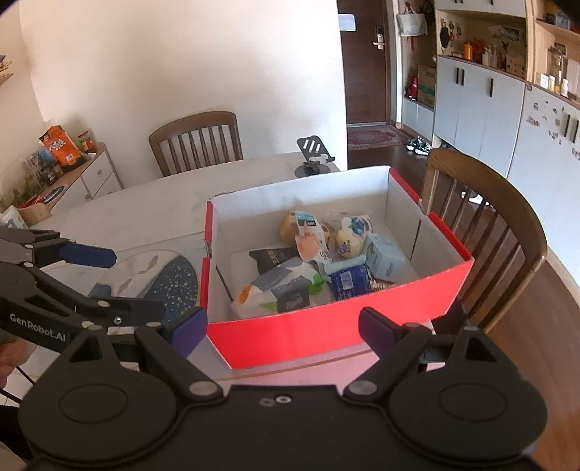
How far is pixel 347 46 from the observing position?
2208mm

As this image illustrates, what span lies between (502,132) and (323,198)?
6.120ft

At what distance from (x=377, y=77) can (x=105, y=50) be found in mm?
2727

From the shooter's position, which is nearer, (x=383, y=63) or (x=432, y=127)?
(x=432, y=127)

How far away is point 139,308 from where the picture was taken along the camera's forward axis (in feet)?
0.49

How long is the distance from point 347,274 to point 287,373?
132 mm

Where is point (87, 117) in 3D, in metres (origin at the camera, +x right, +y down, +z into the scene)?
(-1.029, -0.680, 1.006)

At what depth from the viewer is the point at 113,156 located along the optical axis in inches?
47.09

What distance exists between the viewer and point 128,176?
1.29m

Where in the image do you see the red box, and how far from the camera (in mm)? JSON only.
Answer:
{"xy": [326, 332], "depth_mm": 253}

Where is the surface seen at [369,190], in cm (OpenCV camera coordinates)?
(13.3, -9.0, 39.8)

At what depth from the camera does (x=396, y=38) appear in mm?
2002

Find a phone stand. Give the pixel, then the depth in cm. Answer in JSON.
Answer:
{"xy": [314, 158], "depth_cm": 55.3}

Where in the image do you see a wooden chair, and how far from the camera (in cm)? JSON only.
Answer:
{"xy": [198, 140], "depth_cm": 123.1}

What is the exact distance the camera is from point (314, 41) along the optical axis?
98.8cm

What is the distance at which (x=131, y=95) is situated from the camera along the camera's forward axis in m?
1.01

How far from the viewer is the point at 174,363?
63mm

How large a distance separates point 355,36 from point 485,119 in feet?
5.39

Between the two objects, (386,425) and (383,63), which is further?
(383,63)

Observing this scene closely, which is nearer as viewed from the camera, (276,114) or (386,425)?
(386,425)
